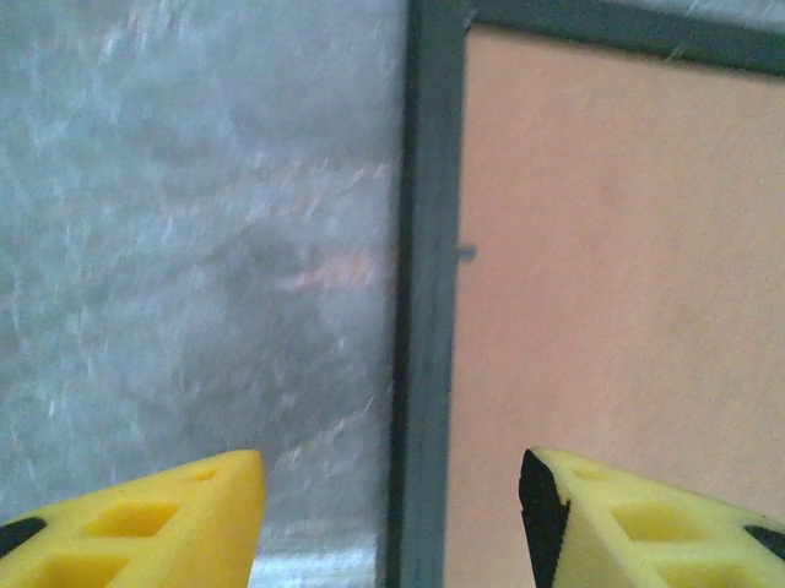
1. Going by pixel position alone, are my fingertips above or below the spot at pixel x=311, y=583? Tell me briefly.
The fingertips appear above the spot at pixel x=311, y=583 in the picture.
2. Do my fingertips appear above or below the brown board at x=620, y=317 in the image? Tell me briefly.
The fingertips appear below the brown board at x=620, y=317 in the image.
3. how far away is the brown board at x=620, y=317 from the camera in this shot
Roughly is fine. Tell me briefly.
Somewhere near 18 cm.
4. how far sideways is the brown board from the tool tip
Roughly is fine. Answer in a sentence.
I'd say 8 cm to the right.
